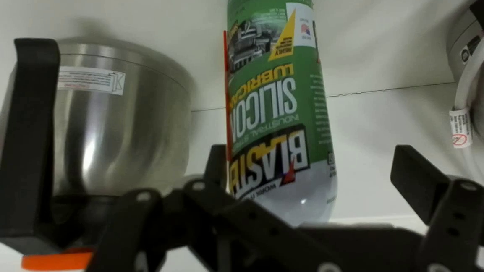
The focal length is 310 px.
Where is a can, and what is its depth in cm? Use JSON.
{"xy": [281, 155], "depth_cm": 16.2}
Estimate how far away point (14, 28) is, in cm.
25.2
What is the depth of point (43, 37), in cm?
26.4
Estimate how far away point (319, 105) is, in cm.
17.9
